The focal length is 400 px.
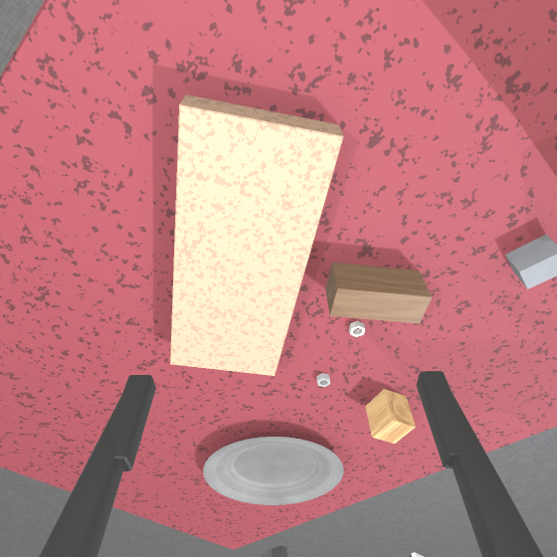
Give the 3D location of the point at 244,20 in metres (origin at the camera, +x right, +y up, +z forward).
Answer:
(-0.019, 0.144, 0.221)

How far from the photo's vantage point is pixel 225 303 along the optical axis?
317 mm

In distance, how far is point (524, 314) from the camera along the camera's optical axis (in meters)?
0.361

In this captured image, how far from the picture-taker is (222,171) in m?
0.249

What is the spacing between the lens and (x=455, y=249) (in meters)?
0.316

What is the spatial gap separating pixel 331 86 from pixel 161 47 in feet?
0.335

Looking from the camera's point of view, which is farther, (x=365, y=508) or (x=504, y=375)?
(x=365, y=508)

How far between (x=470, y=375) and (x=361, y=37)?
341 millimetres

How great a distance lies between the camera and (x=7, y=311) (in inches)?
13.87

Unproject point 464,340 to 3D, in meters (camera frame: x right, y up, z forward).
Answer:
(0.180, -0.060, 0.382)

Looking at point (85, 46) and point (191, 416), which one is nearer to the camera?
point (85, 46)

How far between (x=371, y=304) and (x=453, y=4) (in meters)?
0.194

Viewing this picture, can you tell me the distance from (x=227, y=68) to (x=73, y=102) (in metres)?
0.099

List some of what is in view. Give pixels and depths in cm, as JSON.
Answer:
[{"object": "plate", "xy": [273, 470], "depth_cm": 52.6}, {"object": "block", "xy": [376, 292], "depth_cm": 29.9}, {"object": "box", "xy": [244, 230], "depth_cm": 27.5}, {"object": "nut", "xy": [356, 331], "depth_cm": 36.8}]

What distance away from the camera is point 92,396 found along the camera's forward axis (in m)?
0.429

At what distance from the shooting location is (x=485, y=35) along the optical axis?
226mm

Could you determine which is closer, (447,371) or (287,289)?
(287,289)

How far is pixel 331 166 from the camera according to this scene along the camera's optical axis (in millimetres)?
248
